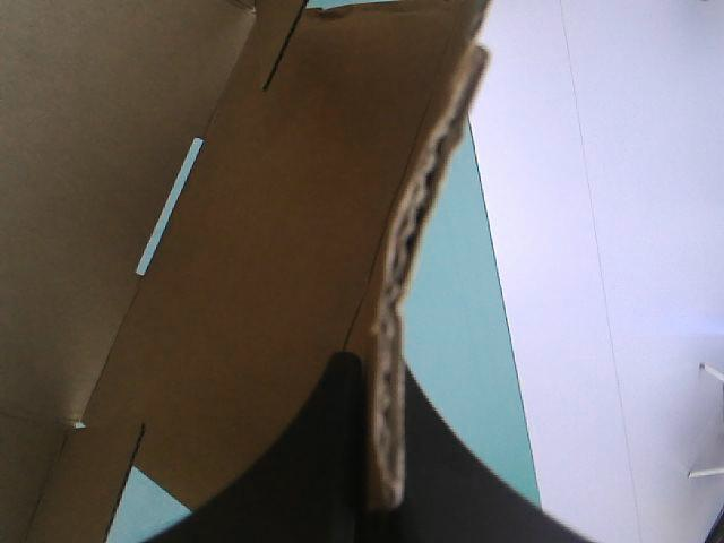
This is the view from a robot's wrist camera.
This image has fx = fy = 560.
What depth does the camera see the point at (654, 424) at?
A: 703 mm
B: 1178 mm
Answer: A
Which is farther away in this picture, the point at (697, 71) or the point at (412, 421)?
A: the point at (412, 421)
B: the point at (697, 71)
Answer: B
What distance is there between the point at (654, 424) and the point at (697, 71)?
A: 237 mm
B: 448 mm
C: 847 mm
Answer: B
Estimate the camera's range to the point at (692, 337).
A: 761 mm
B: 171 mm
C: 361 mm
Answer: A
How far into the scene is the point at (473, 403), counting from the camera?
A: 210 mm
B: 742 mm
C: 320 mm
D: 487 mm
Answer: D
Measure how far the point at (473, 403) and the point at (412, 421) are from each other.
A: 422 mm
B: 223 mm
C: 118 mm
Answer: A
